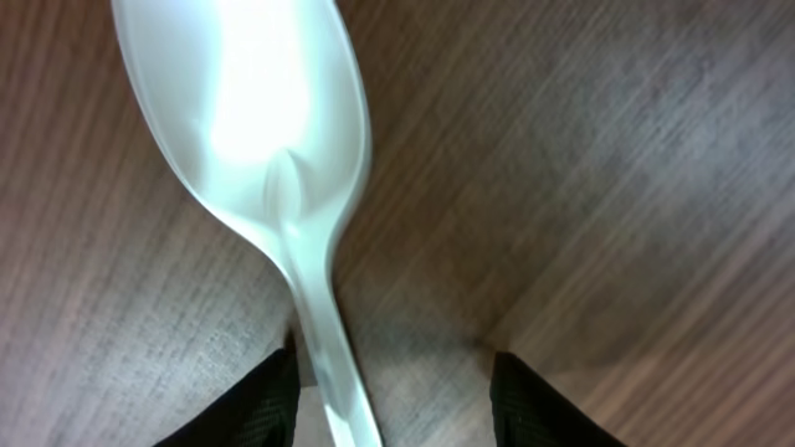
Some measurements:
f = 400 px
Compared with the jaws, the white spoon at [241, 63] is off to the left.
The forward offset of the white spoon at [241, 63] from the gripper's fingertips along the gripper's pointing direction is 0.011 m.
